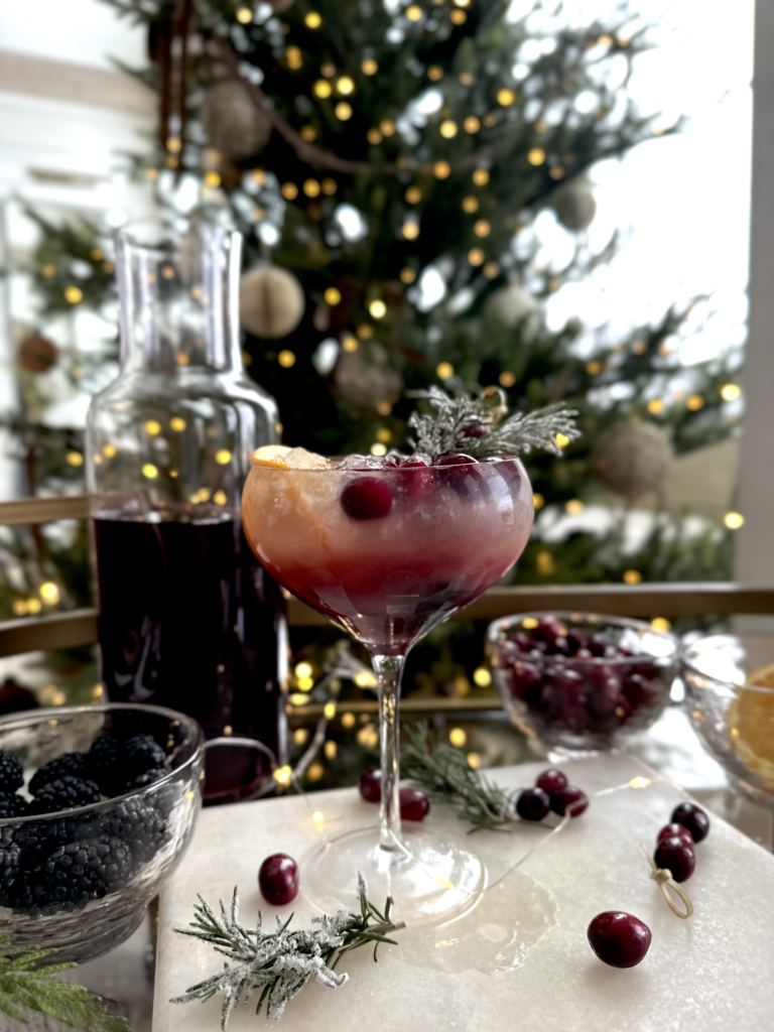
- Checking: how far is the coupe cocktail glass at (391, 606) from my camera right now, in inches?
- It's about 14.1 inches away.
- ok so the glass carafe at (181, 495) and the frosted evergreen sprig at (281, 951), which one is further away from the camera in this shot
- The glass carafe, I'd say.
